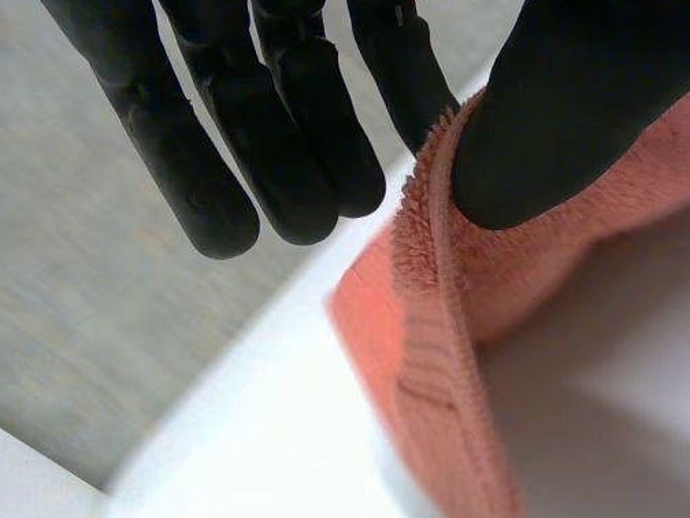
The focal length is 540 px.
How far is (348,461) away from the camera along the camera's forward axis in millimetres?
305

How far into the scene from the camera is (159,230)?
62.1 centimetres

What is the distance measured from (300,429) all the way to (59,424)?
15.25 inches

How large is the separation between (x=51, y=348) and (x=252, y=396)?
0.273 metres

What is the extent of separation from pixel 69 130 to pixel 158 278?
18.5 centimetres

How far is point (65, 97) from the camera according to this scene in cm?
57.5

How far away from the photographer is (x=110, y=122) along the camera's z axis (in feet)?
1.936

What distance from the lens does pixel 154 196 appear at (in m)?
0.613

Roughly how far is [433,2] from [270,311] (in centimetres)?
44.0

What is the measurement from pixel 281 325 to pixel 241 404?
0.346 feet

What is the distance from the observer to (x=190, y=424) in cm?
55.8

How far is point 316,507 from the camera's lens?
296 mm

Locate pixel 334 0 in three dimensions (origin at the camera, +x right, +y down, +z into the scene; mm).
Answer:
(-12, -311, 639)

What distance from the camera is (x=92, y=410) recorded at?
628mm

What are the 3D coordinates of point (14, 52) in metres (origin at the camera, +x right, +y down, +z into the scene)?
(-0.340, -0.212, 0.556)

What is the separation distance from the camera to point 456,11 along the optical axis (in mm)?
684

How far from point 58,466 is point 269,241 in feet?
1.117

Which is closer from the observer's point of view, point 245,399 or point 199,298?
point 245,399

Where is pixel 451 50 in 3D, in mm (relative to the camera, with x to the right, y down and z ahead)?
(138, -273, 690)

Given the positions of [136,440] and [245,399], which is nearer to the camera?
[245,399]
